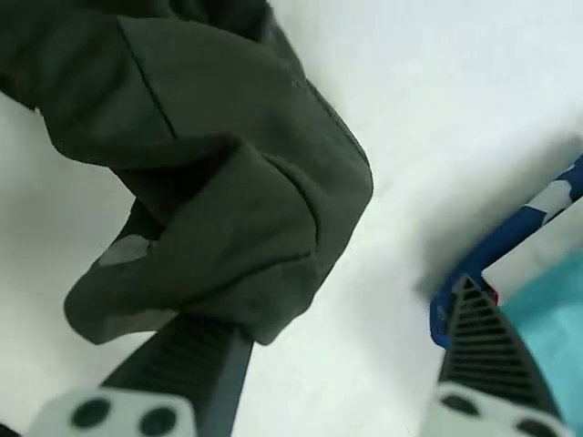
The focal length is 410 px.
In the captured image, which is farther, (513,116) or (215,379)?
(513,116)

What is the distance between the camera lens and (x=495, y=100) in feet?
0.744

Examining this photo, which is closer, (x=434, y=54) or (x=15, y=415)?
(x=434, y=54)

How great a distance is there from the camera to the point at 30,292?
238mm

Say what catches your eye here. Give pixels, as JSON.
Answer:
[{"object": "dark cloth", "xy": [209, 182]}]

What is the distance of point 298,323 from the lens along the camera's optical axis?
0.829ft

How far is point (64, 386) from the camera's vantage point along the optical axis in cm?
25.4

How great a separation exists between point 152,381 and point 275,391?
0.649ft

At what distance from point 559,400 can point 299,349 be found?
0.138 m

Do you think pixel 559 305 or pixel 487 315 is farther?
pixel 559 305

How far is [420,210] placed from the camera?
9.43 inches

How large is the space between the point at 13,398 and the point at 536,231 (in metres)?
0.325

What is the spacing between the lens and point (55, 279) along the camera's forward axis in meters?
0.237

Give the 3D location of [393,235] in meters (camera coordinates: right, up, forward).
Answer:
(0.054, -0.010, 0.242)

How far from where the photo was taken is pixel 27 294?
0.239 metres

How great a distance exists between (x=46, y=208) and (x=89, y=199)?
25 millimetres

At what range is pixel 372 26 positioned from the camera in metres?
0.214

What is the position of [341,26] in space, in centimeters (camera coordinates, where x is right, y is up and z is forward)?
(2.1, 9.9, 21.3)
